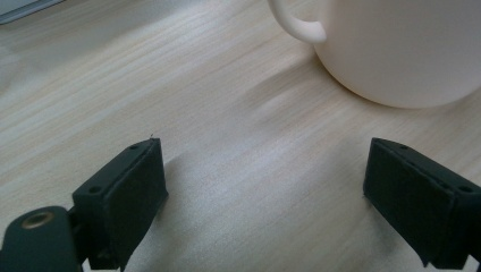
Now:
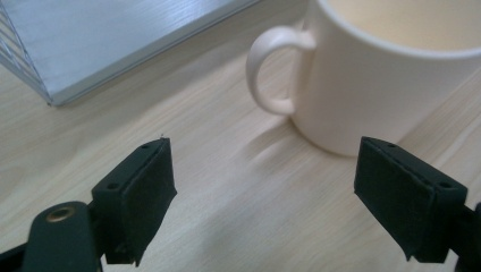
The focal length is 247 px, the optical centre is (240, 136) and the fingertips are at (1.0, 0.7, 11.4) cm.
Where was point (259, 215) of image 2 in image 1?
[266, 185]
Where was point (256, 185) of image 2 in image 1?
[264, 142]
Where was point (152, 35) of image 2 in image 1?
out of view
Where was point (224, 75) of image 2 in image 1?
[224, 1]
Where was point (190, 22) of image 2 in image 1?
out of view
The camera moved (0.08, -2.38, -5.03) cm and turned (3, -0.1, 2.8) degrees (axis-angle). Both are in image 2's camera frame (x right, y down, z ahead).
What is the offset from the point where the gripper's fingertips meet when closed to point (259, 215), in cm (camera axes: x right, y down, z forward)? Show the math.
Match in image 1: (266, 185)
Lens distortion: small
Corrected for the turn = (266, 185) rotated by (-3, 0.1, -2.8) degrees = (269, 197)
Shift in y = 197 - 215 = -18 px
Pixels from centre = 197 - 136 = 61 px
Depth = (focal length · move down - pixels from centre · move ahead) / shift = (247 · (-2.38) - 61 · (-5.03)) / (-18) = (-587.86 - (-306.83)) / (-18) = -281.03 / (-18) = 15.6 cm
Right of the camera = (x - centre x) · depth / focal length = (259 - 240) · 15.6 / 247 = 1.2 cm
Down from the camera = (y - centre y) · depth / focal length = (215 - 136) · 15.6 / 247 = 5.0 cm
From the fingertips = (right, down, depth) - fingertips = (1.2, 5.0, 15.6) - (1.0, 0.7, 11.4) = (0.2, 4.3, 4.2) cm
Is that point where the fingertips would close? no
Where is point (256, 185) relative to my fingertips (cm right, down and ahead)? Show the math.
Match in image 1: (264, 142)
Lens distortion: small
Corrected for the turn = (264, 142) rotated by (-3, 0.1, -2.8) degrees = (265, 154)
Shift in y = 154 - 185 = -31 px
Pixels from centre = 154 - 136 = 18 px
Depth = (focal length · move down - pixels from centre · move ahead) / shift = (247 · (-2.38) - 18 · (-5.03)) / (-31) = (-587.86 - (-90.54)) / (-31) = -497.32 / (-31) = 16.0 cm
Right of the camera = (x - centre x) · depth / focal length = (256 - 240) · 16.0 / 247 = 1.0 cm
Down from the camera = (y - centre y) · depth / focal length = (185 - 136) · 16.0 / 247 = 3.2 cm
From the fingertips = (right, down, depth) - fingertips = (1.0, 3.2, 16.0) - (1.0, 0.7, 11.4) = (0.0, 2.5, 4.6) cm
Is that point where the fingertips would close? no
